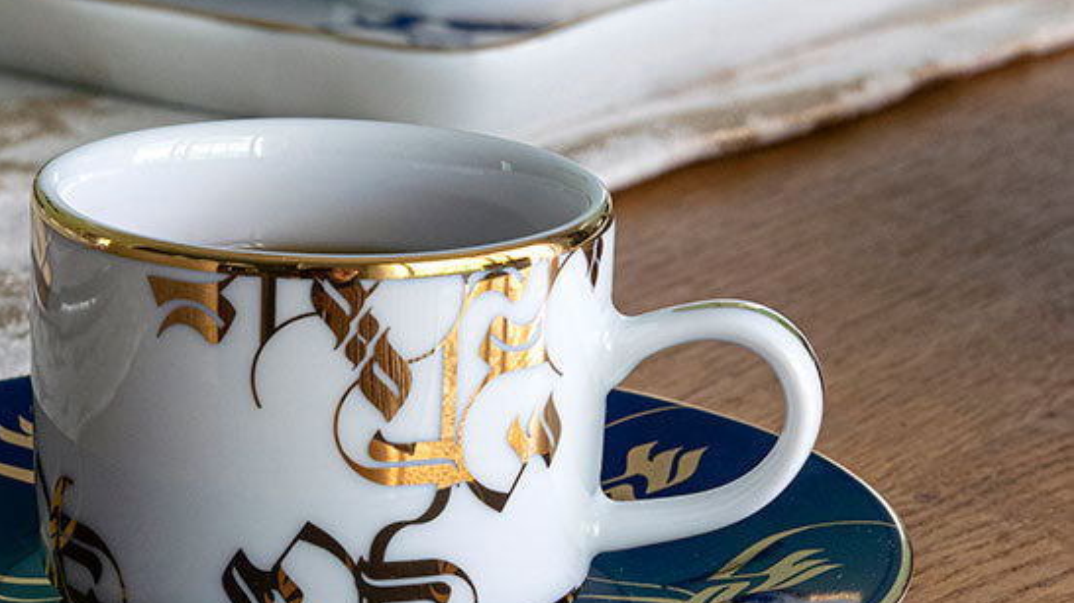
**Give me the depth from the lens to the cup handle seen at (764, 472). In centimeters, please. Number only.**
39.6

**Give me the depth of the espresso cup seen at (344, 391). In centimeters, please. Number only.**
37.0

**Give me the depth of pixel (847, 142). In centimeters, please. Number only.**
60.5

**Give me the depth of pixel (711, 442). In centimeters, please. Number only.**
42.3

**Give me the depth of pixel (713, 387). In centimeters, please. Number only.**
48.3

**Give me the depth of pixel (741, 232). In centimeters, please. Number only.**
55.1

